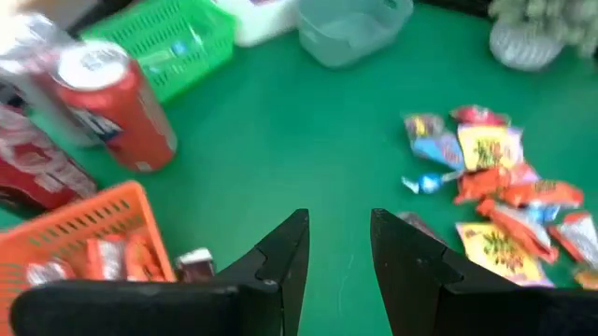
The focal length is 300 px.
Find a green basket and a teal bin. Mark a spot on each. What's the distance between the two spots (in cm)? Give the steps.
Green basket: at (173, 33), depth ≈ 42.9 cm
Teal bin: at (348, 27), depth ≈ 46.5 cm
Difference across the image ≈ 25.6 cm
Depth difference = 46.5 - 42.9 = 3.6 cm
Total distance = √(difference across the image² + depth difference²) = √(25.6² + 3.6²) = 25.9 cm
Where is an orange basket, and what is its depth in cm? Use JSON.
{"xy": [115, 213], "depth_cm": 26.4}
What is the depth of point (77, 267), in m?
0.264
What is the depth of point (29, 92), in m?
0.261
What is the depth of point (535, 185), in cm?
31.8
